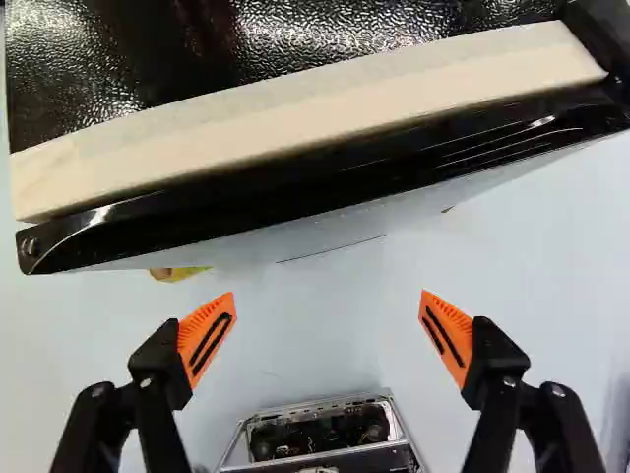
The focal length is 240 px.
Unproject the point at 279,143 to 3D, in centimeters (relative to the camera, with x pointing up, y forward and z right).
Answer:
(7.0, 15.6, -3.0)

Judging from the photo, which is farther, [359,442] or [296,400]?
[296,400]

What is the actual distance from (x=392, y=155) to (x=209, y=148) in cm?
12.5

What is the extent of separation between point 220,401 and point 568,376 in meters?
1.417

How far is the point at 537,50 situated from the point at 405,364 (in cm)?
99.4

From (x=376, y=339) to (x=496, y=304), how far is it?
1.678ft

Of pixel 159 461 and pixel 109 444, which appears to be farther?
pixel 109 444

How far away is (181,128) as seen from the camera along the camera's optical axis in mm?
157

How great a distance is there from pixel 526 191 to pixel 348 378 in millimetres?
1074

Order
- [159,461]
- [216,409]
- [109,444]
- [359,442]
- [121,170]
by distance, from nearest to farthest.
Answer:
[159,461]
[109,444]
[121,170]
[359,442]
[216,409]

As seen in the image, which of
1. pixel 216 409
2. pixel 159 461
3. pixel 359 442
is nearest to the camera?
pixel 159 461

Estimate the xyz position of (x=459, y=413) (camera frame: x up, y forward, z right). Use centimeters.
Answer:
(-65.6, 91.3, 53.6)

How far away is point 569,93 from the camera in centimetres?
16.1

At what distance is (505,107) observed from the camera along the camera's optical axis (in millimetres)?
160

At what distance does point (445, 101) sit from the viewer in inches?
6.16

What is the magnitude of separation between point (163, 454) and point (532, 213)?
4.295ft

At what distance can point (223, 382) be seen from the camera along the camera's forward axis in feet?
3.028

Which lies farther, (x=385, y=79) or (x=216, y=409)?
(x=216, y=409)

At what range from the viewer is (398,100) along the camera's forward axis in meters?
0.156

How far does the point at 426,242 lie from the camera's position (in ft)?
3.181

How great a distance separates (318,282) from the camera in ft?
3.113

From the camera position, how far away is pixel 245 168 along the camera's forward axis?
157 mm

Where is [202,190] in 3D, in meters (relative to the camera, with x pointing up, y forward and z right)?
(0.039, 0.160, -0.083)
